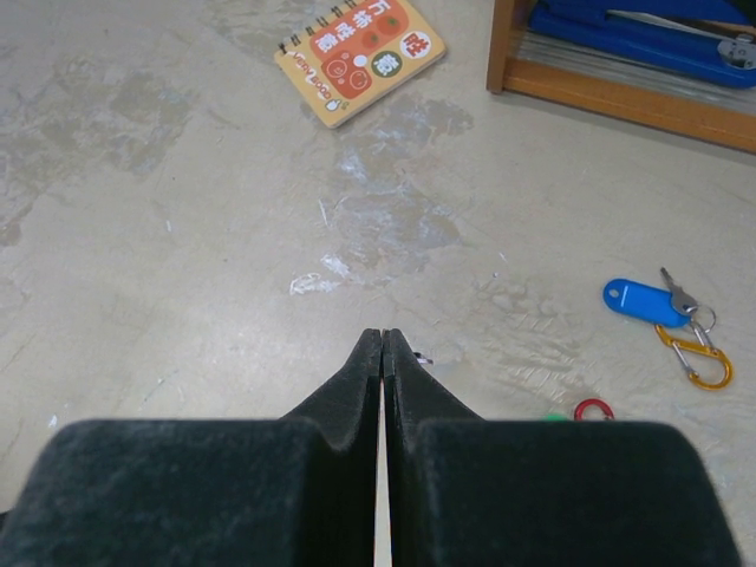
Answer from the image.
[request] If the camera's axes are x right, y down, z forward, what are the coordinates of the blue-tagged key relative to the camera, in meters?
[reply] (0.148, 0.006, 0.272)
